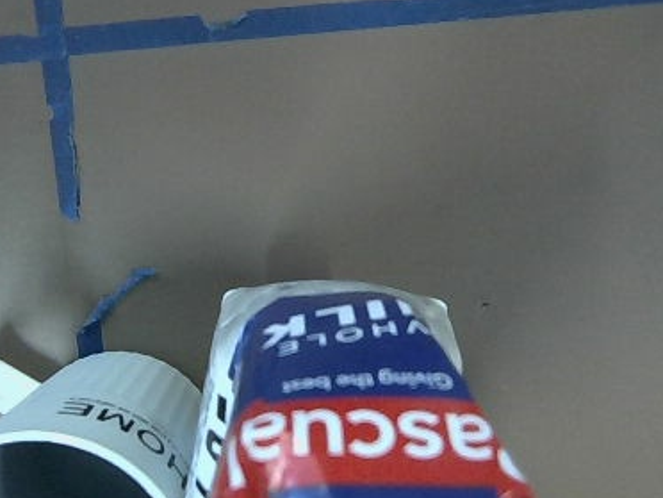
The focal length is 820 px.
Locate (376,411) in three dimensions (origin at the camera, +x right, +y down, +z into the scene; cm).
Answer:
(0.7, 2.5, 12.8)

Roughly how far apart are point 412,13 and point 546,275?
0.108 meters

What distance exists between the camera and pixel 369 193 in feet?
1.006

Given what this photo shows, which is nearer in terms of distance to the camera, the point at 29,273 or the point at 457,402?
the point at 457,402

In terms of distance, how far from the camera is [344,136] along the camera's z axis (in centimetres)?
30.3

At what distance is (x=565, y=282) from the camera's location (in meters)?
0.314

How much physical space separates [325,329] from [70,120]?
0.184 metres

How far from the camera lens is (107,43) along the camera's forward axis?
295mm

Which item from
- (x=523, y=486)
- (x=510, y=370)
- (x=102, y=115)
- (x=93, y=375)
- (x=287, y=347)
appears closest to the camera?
(x=523, y=486)

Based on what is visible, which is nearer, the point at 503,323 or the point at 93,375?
the point at 93,375

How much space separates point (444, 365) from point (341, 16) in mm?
187

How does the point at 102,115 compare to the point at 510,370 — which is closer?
the point at 102,115

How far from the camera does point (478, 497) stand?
4.69 inches

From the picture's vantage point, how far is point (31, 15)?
0.959ft

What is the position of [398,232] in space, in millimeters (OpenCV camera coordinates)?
(25, -6, 309)

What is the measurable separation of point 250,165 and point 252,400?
17.7cm

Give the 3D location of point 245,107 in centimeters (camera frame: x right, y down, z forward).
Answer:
(-3.1, -5.1, 30.0)

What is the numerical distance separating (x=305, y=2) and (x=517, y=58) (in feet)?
0.256

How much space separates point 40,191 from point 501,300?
0.177 m

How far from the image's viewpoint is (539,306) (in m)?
0.315

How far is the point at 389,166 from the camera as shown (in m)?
0.306

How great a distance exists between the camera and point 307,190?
0.306 metres

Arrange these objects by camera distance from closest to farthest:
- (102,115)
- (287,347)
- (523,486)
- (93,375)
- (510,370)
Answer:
(523,486) < (287,347) < (93,375) < (102,115) < (510,370)
